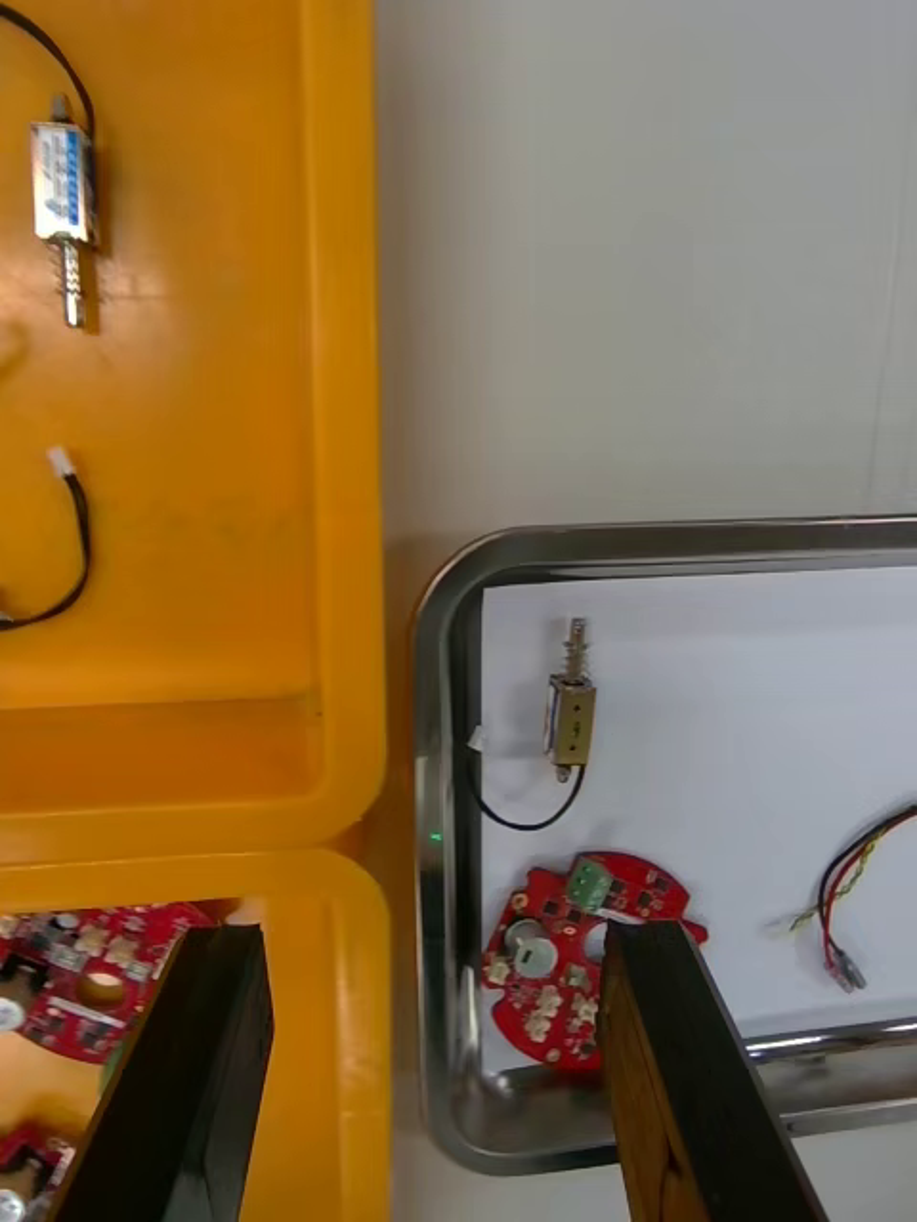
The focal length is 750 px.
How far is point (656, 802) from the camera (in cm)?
29.5
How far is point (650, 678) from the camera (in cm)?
28.3
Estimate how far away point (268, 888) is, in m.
0.210
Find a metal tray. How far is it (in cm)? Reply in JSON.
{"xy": [514, 1121], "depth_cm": 29.6}
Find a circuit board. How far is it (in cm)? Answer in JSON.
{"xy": [539, 957], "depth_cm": 27.6}
